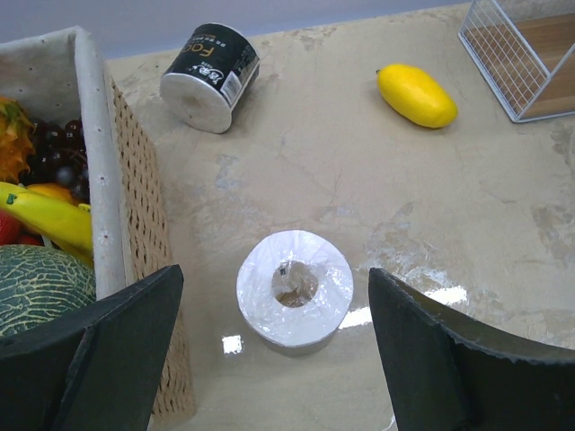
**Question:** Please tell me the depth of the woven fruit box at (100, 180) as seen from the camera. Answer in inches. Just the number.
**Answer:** 10.0

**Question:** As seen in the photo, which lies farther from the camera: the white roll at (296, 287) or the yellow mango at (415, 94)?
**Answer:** yellow mango

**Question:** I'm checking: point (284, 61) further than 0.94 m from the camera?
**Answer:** no

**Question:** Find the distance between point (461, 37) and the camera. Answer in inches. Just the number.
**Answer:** 22.4

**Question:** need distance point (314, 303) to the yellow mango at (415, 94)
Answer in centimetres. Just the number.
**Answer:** 32.2

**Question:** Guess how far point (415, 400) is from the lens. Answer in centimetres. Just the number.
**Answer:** 9.5

